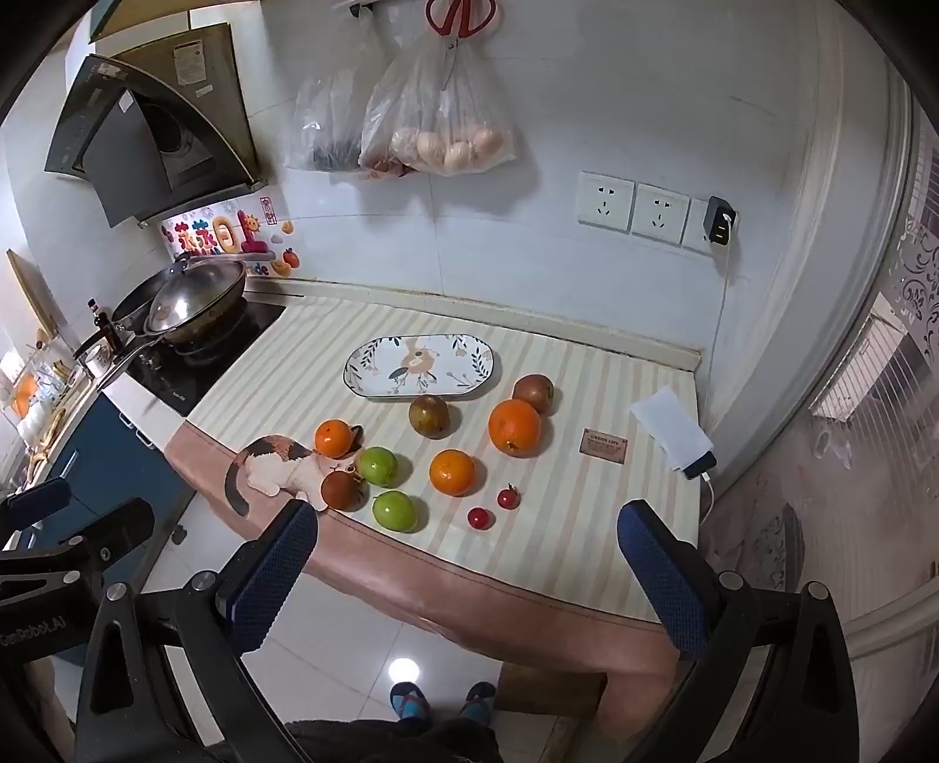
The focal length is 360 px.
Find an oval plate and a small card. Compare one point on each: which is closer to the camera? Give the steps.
Oval plate: at (432, 364), depth ~ 67.6 cm
Small card: at (601, 446), depth ~ 54.2 cm
Comparison: 54.2 < 67.6
Closer: small card
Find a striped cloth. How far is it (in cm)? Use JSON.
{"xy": [556, 547], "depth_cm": 44.3}
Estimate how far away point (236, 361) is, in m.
0.746
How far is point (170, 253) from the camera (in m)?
1.026
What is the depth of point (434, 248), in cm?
67.9
